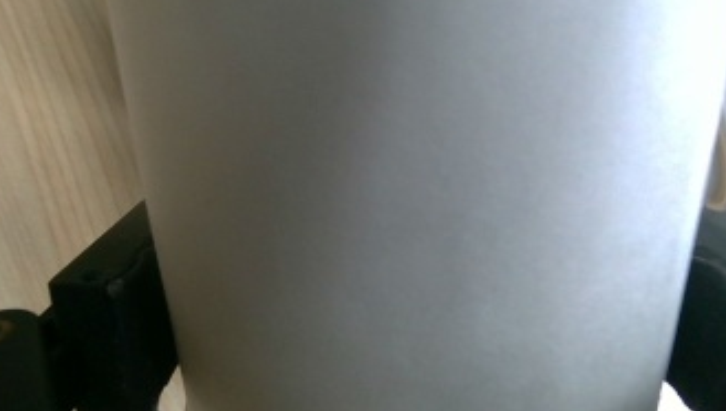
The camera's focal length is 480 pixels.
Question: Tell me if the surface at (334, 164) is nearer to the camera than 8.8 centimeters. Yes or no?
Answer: Yes

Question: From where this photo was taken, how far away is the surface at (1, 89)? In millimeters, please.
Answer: That's 136 millimeters.

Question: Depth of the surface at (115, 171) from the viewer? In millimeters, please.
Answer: 164 millimeters.

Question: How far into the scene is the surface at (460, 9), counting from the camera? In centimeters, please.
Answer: 3.9 centimeters.

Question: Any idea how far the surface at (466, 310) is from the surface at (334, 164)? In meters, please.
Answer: My estimate is 0.021 meters.

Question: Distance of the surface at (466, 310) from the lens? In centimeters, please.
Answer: Roughly 5.0 centimeters from the viewpoint.

